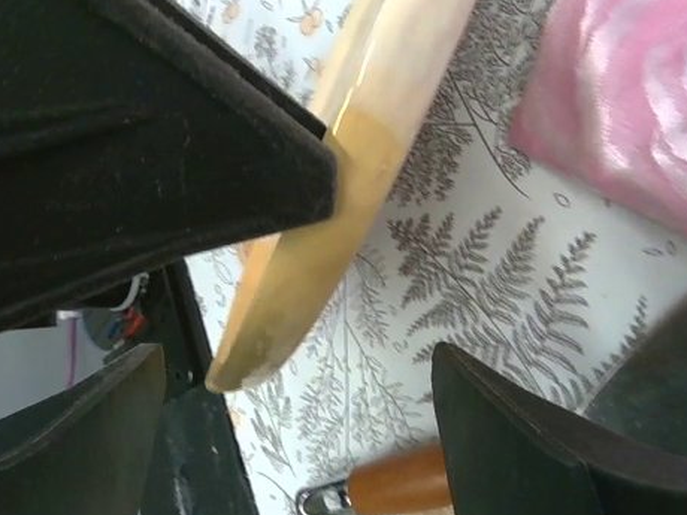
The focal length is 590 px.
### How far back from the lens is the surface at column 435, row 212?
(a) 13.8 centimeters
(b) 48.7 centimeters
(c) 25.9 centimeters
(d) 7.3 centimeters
c

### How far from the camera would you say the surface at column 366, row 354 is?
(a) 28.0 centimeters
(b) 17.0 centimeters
a

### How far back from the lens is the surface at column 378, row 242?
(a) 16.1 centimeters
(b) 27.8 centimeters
b

